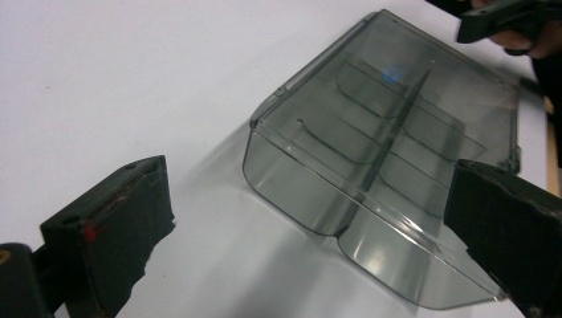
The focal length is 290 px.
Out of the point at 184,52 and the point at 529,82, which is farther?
the point at 529,82

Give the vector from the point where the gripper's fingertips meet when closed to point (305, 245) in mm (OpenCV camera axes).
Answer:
(3, 38, 39)

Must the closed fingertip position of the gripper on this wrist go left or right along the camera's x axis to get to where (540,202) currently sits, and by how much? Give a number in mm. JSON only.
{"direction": "right", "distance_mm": 48}

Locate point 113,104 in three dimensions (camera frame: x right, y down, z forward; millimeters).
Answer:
(-101, -33, 173)

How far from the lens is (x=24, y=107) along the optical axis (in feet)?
0.51

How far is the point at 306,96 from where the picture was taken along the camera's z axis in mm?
219

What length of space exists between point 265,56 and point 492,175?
0.20 meters

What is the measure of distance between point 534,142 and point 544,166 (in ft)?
0.10

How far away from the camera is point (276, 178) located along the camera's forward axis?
171 millimetres

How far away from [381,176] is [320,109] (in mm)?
66

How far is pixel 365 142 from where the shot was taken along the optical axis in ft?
0.68

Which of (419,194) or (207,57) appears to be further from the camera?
(207,57)

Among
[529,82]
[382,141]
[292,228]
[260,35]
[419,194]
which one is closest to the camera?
[292,228]

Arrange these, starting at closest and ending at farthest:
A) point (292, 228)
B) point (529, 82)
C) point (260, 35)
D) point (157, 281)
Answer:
point (157, 281) → point (292, 228) → point (260, 35) → point (529, 82)

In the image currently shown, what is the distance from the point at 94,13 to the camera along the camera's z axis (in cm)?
21.4

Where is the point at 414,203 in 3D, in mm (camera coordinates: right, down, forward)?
(86, 29, 186)

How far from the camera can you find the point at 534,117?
0.30 m

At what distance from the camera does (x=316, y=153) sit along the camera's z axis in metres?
0.19

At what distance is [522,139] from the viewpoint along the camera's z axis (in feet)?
0.87

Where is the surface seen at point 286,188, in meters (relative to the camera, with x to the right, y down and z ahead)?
(0.003, 0.017, 0.168)

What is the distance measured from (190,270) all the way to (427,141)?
0.20 m

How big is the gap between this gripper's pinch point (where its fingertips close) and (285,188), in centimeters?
5.6

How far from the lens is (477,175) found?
0.08 m

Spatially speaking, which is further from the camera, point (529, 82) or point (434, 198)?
point (529, 82)

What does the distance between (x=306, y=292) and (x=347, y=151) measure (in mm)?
97

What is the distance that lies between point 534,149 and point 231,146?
10.85 inches

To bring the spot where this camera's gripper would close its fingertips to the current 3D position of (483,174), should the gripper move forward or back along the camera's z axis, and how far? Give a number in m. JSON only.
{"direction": "back", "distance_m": 0.036}
